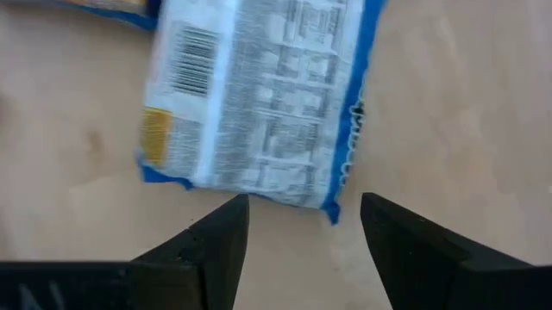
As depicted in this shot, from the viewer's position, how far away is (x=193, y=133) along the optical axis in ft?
0.39

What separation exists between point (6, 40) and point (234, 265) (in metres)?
0.19

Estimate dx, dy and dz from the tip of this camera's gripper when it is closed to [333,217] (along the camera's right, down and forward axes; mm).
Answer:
(18, 12, 33)

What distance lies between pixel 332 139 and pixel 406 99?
5.5 cm

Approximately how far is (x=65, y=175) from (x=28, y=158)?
0.99 inches

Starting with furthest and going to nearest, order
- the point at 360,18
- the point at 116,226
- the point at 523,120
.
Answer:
the point at 116,226 > the point at 523,120 > the point at 360,18

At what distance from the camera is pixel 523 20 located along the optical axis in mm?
136

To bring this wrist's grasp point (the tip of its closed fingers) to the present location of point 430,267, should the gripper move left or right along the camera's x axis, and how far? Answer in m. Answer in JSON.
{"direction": "right", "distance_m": 0.025}

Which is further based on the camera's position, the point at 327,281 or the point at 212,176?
the point at 327,281

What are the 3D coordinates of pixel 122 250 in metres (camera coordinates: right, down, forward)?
(-0.088, 0.053, 0.157)

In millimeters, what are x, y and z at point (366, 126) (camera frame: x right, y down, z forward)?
(46, -16, 144)

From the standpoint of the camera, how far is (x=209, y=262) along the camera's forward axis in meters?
0.06

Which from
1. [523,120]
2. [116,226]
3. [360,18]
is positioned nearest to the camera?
[360,18]

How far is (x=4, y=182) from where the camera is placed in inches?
6.35

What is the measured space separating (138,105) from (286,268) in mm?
121

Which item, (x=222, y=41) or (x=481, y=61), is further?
(x=481, y=61)

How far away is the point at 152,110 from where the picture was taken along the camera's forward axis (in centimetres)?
12.2

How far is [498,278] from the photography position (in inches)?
1.86

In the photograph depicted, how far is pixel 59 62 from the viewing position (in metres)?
0.16

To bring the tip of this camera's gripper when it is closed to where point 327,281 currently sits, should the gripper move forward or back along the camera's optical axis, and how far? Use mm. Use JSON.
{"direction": "forward", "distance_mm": 39}

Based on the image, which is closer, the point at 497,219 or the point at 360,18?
the point at 360,18

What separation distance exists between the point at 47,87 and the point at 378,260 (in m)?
0.19

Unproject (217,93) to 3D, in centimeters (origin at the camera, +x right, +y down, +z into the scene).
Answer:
(-2.5, -2.7, 11.8)

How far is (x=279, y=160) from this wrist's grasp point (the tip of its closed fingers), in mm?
21

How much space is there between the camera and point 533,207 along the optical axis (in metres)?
0.14

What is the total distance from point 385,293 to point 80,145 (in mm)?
186

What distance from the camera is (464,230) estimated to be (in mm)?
141
